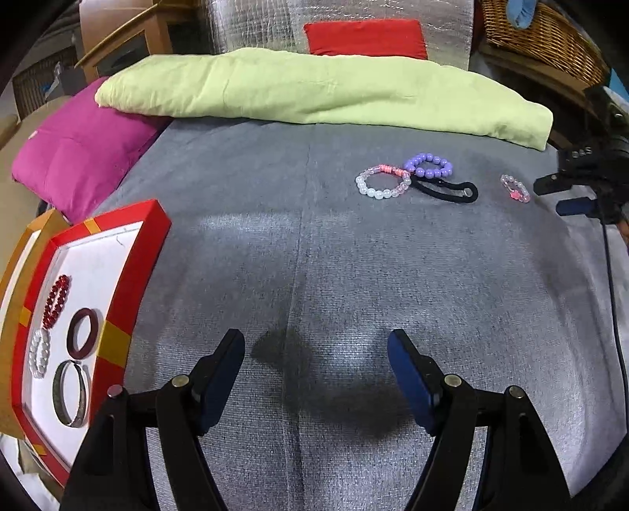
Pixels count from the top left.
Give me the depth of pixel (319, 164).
236 mm from the camera.
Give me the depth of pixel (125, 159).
289 mm from the camera.
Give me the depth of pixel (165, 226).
186 mm from the camera.
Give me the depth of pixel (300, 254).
168 mm from the camera.
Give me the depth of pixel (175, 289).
156 mm from the camera.
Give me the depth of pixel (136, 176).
280 mm from the camera.
